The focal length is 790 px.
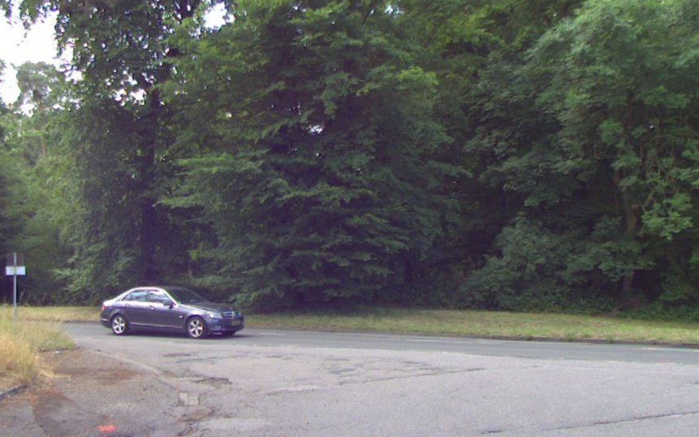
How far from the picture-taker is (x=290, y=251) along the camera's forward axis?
29.0 metres

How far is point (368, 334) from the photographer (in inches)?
891

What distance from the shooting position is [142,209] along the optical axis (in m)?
34.3

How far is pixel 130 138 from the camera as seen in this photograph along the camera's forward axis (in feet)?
104

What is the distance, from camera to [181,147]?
1347 inches

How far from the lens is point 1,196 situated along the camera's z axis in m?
38.4

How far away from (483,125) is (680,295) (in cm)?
984

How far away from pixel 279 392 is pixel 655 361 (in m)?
7.58

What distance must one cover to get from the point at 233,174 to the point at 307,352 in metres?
11.1

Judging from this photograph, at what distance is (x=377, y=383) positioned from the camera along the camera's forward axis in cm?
1280

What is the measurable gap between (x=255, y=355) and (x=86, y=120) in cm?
1770

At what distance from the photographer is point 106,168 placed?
1209 inches

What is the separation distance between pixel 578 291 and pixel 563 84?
26.7 ft

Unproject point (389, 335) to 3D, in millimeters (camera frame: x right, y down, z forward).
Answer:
(1042, 3151, 22611)

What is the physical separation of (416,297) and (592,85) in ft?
35.2

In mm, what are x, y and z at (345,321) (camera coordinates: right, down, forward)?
(-165, 3241, 26300)

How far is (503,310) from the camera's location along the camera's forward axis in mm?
31558

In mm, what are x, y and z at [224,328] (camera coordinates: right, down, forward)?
(-3404, 2886, 21294)

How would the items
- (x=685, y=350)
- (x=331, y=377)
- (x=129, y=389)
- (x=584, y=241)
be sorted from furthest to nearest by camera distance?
(x=584, y=241) > (x=685, y=350) > (x=331, y=377) > (x=129, y=389)

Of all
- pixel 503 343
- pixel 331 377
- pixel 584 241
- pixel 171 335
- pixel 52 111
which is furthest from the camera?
pixel 584 241

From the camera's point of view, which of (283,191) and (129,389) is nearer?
(129,389)

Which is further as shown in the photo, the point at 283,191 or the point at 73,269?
the point at 73,269

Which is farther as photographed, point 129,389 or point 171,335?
point 171,335
